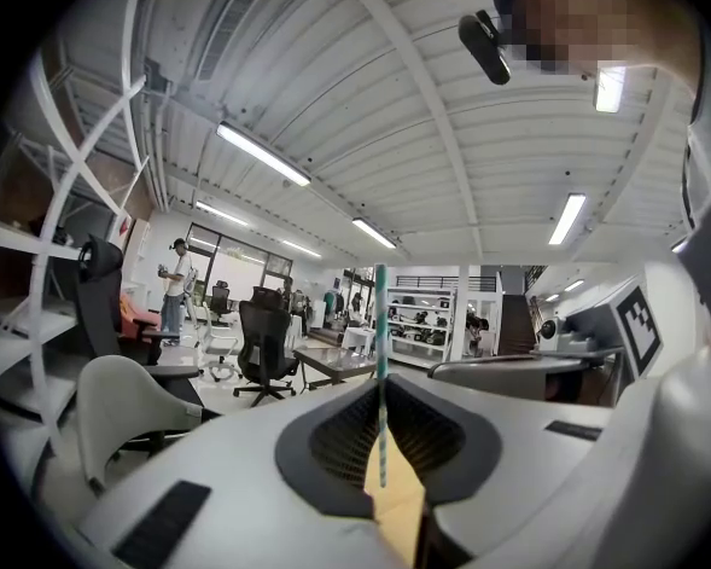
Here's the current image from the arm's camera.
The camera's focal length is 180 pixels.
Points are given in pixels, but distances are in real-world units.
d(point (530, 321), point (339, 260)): 6.56 m
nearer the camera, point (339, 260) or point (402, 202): Point (402, 202)
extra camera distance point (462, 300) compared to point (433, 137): 2.09 m
